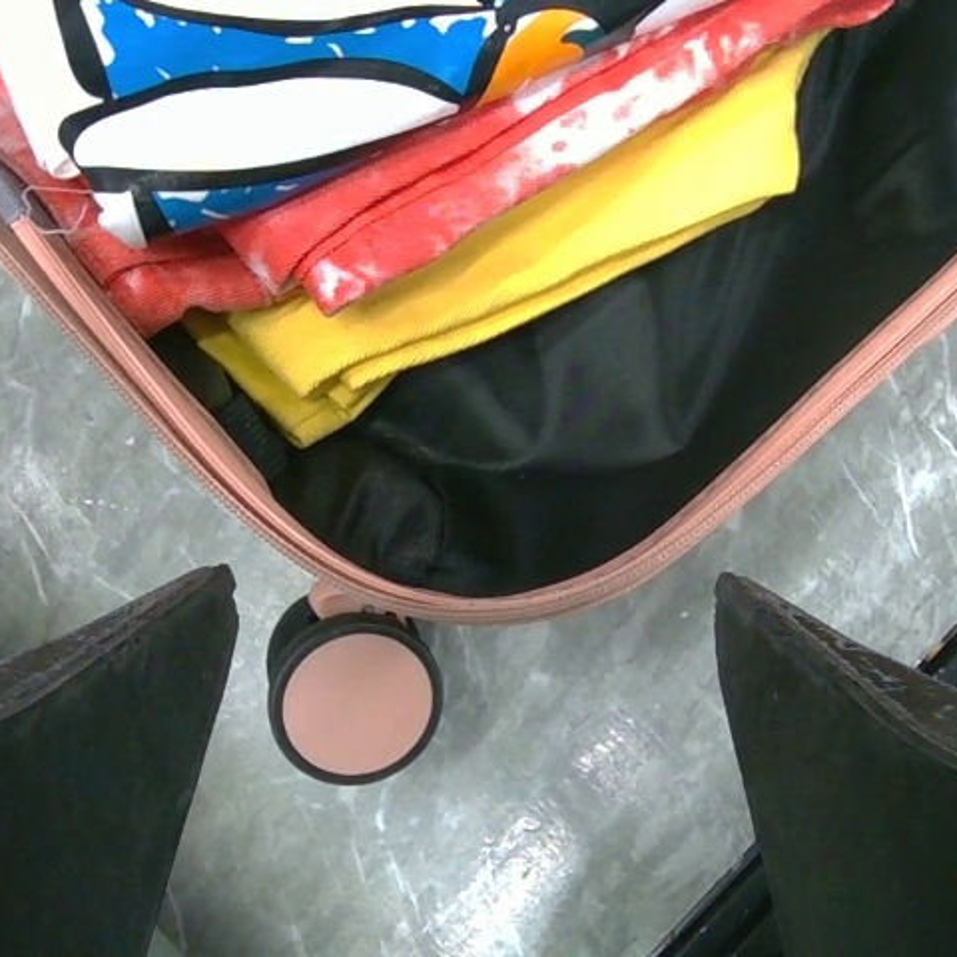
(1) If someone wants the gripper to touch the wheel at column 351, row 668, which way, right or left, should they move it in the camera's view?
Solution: left
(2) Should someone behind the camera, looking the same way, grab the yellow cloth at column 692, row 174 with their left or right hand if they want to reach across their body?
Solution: left
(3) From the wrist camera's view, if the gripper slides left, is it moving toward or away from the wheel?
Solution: toward
